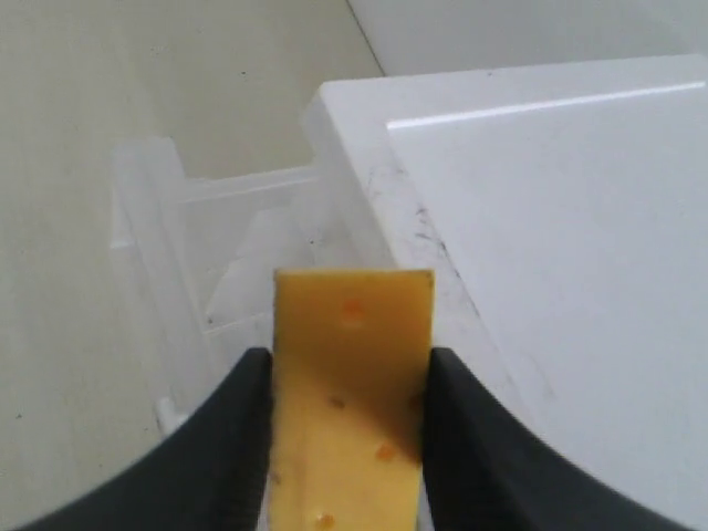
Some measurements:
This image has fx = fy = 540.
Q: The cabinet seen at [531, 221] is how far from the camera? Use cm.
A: 20.0 centimetres.
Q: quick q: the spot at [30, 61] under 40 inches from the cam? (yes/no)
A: Yes.
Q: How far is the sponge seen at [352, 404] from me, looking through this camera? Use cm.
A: 10.7 centimetres.
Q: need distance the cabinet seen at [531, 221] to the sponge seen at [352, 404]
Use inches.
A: 4.7 inches.
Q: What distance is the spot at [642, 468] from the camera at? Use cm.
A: 16.9 centimetres.
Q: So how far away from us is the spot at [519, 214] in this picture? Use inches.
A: 7.8 inches.
